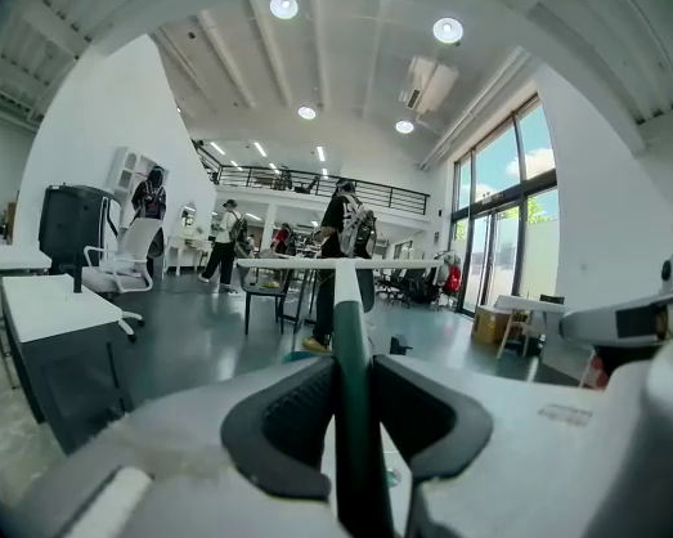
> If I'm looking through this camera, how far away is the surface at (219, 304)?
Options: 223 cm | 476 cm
223 cm
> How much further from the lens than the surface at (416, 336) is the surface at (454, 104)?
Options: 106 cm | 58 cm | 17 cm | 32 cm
106 cm
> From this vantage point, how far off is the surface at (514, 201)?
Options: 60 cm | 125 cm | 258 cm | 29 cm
258 cm
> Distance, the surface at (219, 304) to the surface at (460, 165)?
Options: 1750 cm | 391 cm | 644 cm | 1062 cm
644 cm
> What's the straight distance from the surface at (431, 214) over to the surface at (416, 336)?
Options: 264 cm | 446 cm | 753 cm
446 cm
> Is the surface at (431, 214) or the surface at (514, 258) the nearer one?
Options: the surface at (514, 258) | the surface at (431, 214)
the surface at (514, 258)
